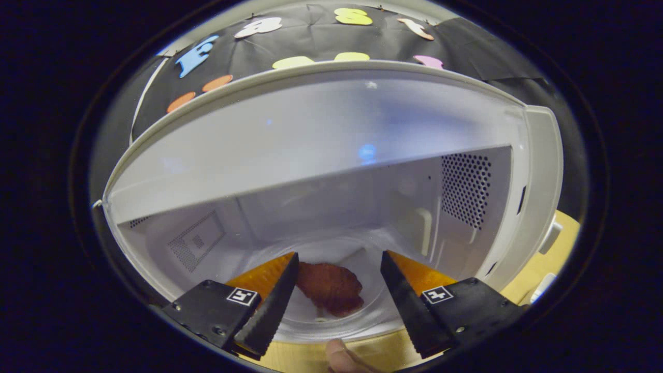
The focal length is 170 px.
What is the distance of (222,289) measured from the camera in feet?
0.18

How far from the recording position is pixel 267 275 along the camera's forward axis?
0.10 m

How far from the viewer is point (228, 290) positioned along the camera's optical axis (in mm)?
57

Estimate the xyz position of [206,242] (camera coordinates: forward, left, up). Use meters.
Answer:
(0.185, 0.192, -0.090)

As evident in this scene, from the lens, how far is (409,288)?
7.0 cm

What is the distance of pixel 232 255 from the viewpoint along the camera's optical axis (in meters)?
0.23

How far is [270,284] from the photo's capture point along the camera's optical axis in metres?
0.08

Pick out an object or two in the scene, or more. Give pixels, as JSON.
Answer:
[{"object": "food", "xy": [331, 287]}, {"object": "glass turntable", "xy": [336, 254]}]

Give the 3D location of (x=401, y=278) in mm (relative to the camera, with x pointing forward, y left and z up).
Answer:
(84, -43, -64)

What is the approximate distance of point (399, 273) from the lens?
0.09 metres

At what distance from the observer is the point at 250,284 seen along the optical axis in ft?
0.25
